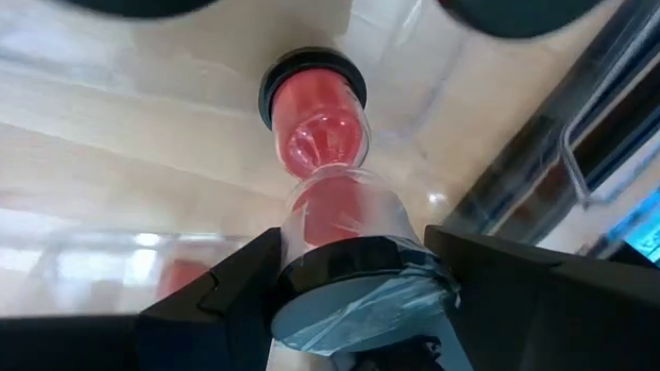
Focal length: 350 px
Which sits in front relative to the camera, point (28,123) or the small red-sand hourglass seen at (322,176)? The small red-sand hourglass seen at (322,176).
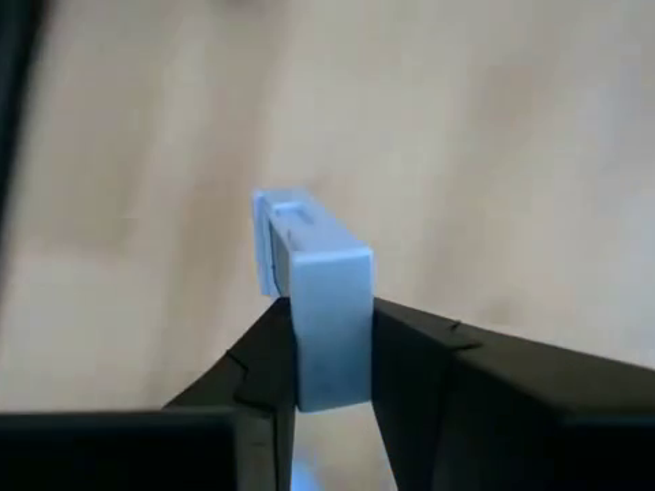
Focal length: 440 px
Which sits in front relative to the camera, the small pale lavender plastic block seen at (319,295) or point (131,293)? The small pale lavender plastic block seen at (319,295).
